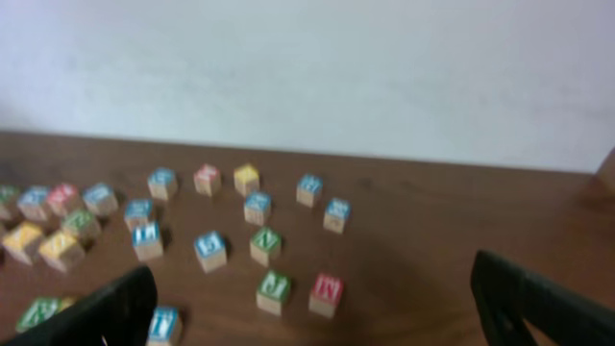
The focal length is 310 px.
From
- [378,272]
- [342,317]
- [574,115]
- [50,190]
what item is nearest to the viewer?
[342,317]

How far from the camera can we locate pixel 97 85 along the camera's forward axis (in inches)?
21.43

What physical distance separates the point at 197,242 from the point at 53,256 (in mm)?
167

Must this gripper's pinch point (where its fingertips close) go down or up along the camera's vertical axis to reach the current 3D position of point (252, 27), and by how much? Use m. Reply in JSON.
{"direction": "up", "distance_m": 0.256}

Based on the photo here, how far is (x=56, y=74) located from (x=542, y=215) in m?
0.86

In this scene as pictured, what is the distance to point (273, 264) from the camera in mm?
412

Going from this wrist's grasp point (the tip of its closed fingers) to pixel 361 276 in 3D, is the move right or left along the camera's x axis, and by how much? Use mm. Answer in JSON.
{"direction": "right", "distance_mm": 75}

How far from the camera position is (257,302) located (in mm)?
371

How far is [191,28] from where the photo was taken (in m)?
0.48

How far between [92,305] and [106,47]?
0.56 meters

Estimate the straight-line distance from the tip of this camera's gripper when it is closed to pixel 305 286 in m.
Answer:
0.32

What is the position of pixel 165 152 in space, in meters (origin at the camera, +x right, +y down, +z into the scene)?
(-0.260, -0.036, 0.584)

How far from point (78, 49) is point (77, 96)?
9.3 cm

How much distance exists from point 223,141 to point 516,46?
1.716 feet

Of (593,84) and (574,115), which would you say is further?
(574,115)

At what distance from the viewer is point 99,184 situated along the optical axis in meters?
0.51

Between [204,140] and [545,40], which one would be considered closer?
[545,40]

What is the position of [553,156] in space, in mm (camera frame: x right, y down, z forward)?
(485, -29, 602)

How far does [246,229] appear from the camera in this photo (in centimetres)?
45.5

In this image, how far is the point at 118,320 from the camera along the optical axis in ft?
0.24

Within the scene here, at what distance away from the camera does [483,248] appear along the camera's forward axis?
0.46 m

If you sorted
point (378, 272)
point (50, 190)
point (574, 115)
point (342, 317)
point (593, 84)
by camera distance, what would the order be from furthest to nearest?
point (574, 115), point (593, 84), point (50, 190), point (378, 272), point (342, 317)

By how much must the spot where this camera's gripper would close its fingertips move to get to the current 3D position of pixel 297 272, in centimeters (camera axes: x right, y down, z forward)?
(-0.9, 9.7, 31.1)

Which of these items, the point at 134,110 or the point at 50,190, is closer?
the point at 50,190

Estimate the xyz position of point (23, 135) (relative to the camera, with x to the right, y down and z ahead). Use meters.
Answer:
(-0.542, -0.070, 0.596)

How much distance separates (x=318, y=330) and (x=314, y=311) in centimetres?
2.1

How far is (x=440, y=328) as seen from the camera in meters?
0.36
